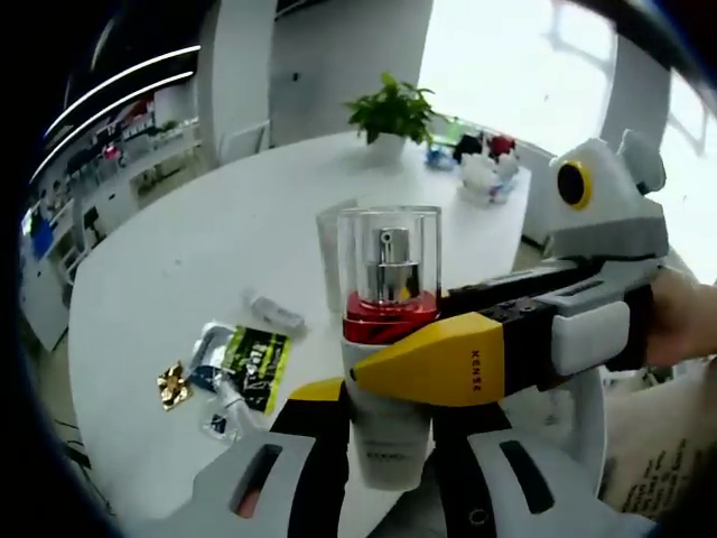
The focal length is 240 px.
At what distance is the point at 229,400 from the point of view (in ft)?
0.69

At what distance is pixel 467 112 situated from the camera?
65.78 inches

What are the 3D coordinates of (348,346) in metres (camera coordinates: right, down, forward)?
(-0.012, 0.027, 0.088)

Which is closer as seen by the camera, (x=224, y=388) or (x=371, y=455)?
(x=371, y=455)

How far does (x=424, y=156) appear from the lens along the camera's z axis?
1054 millimetres

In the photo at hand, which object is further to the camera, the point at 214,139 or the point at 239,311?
the point at 214,139

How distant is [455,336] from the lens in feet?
0.21

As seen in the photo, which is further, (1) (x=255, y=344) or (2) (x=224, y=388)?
(1) (x=255, y=344)

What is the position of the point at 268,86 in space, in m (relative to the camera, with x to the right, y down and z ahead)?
(-1.289, -2.149, 1.821)

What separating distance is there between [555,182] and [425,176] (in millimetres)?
792

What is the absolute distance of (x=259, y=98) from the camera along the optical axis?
72.33 inches

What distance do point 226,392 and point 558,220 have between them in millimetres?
360

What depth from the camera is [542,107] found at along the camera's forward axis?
1.25m

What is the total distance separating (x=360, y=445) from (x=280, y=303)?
31.4cm

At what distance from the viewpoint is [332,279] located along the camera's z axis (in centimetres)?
28.0

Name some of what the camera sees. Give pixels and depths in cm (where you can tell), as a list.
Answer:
- green-and-black sachet (255, 364): 27.8 cm
- pale sheet (660, 481)
- pump bottle (388, 337): 8.5 cm

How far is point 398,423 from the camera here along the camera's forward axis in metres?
0.09

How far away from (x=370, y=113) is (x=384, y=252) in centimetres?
92.9
